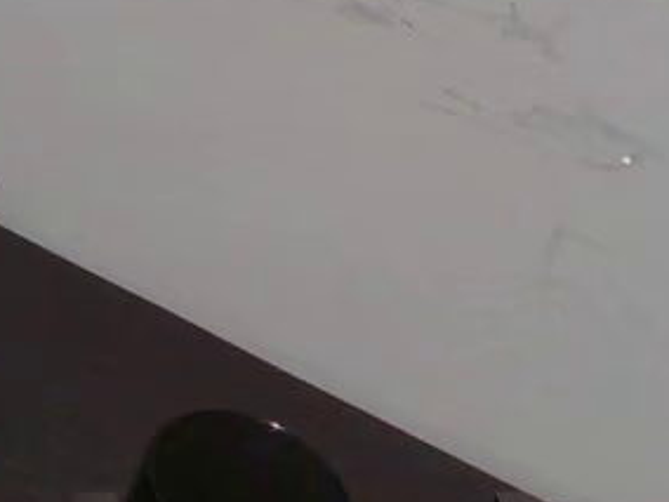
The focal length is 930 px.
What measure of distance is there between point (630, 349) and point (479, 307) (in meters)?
0.07

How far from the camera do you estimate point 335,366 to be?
45.8 centimetres

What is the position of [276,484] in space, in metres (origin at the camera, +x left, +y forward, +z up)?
(0.020, 0.319, -0.080)

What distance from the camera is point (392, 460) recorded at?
42.5cm

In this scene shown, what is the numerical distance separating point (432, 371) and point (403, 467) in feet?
0.16

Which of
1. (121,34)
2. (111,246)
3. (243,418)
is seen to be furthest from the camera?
(111,246)

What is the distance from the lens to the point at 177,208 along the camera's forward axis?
44.8 cm

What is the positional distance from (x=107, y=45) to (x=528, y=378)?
251mm

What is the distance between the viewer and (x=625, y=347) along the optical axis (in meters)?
0.42

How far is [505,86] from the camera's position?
0.40 meters

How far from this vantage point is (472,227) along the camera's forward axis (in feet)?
1.38

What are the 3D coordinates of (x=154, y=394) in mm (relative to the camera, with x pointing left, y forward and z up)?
(77, 395, -62)

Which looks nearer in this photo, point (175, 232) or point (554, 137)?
point (554, 137)

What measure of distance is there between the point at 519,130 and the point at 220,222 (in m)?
0.15

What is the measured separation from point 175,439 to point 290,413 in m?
0.13

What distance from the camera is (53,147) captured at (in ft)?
1.48

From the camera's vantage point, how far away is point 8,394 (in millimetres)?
358

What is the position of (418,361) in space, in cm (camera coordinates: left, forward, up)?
(-3.9, 44.8, -5.3)

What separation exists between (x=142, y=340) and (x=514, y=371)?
0.570ft

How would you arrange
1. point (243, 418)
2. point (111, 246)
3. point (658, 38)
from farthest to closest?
point (111, 246), point (658, 38), point (243, 418)

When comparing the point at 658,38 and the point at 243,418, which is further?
the point at 658,38

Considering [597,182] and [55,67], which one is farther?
[55,67]

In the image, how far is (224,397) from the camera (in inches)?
16.35
